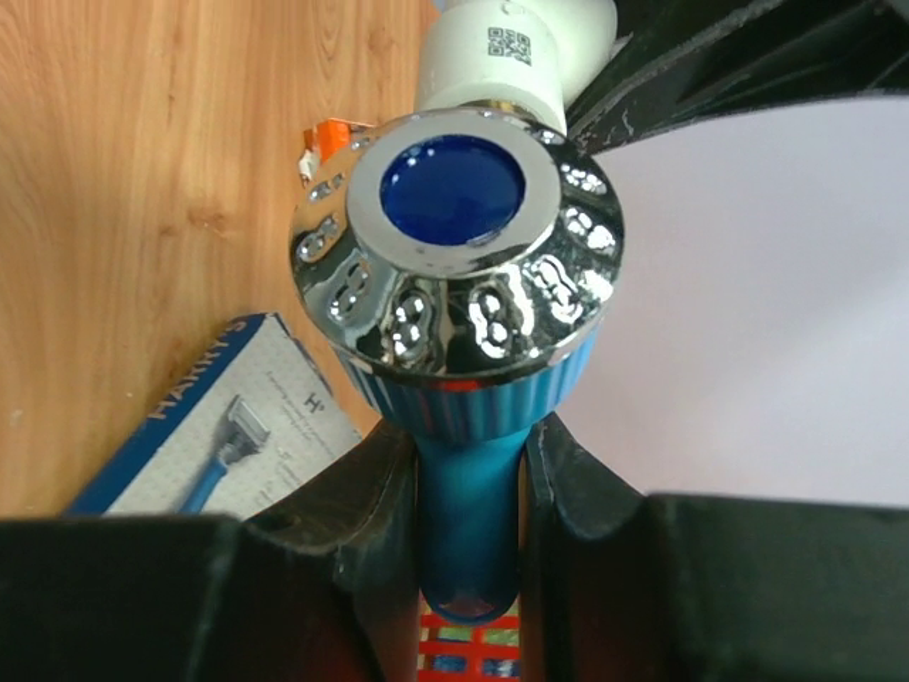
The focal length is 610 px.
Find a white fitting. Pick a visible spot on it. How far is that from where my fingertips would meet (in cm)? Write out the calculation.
Where the fingertips would meet: at (445, 411), depth ≈ 14.9 cm
White fitting: at (519, 50), depth ≈ 13.2 cm
Forward = object depth - fingertip depth = 13.2 - 14.9 = -1.7 cm
Right of the fingertips ≈ 1.7 cm
Down from the fingertips ≈ -8.0 cm
Total distance = √(forward² + right² + down²) = √((-1.7)² + 1.7² + (-8.0)²) = 8.4 cm
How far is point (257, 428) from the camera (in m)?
0.32
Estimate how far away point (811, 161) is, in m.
0.63
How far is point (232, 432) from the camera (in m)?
0.31
